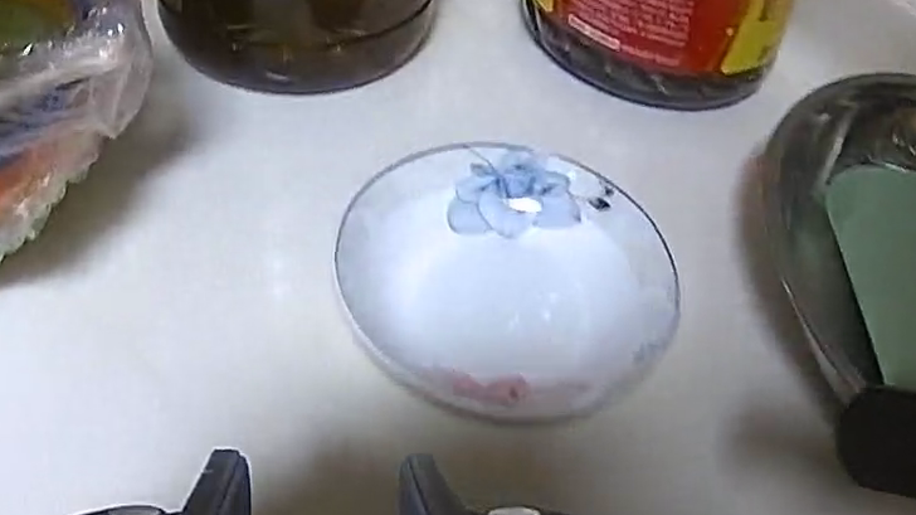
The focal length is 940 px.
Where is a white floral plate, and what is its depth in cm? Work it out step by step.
Location: (502, 278)
Endpoints: (337, 281), (677, 281)
Size in the image = 677 - 337 = 340 px
True size ≈ 10.6 cm
Depth = focal length * true size / size in the image = 940 * 10.6 / 340 = 29.3 cm
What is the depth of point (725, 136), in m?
0.348
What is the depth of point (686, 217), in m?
0.316
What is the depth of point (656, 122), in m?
0.352
